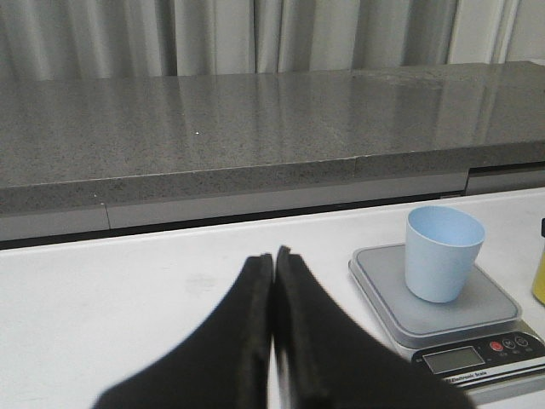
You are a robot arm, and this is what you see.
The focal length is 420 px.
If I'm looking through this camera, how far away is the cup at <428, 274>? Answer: The cup at <428, 274> sits about 0.427 m away.
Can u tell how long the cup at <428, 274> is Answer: I'd guess 0.100 m.
